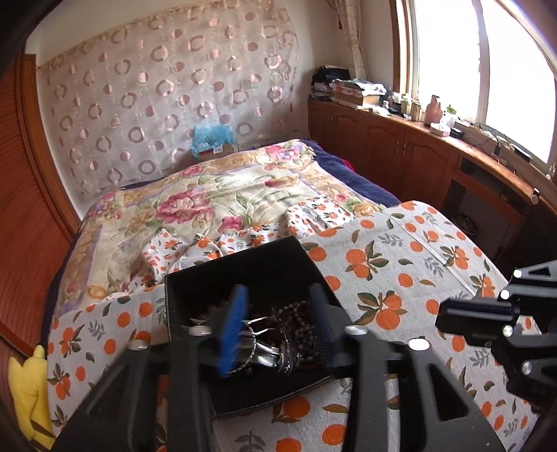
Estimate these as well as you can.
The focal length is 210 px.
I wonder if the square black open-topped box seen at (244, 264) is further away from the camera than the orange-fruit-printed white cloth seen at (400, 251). No
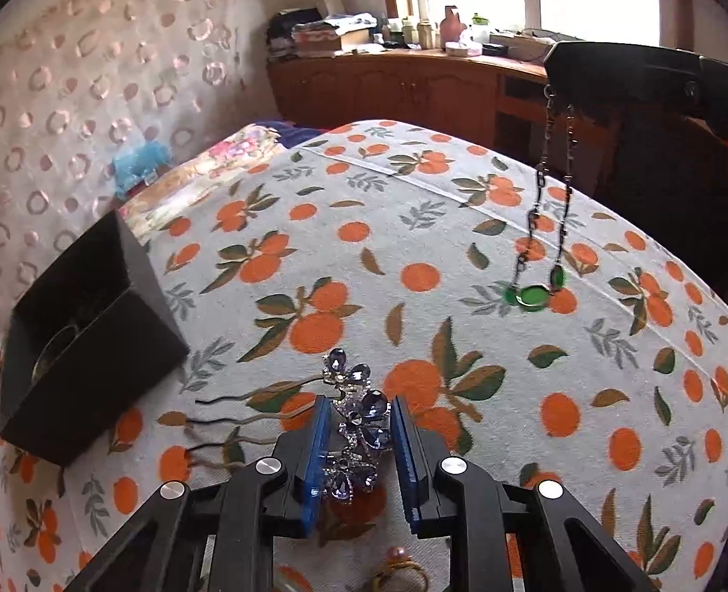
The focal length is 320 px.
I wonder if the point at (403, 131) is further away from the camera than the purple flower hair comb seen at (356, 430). Yes
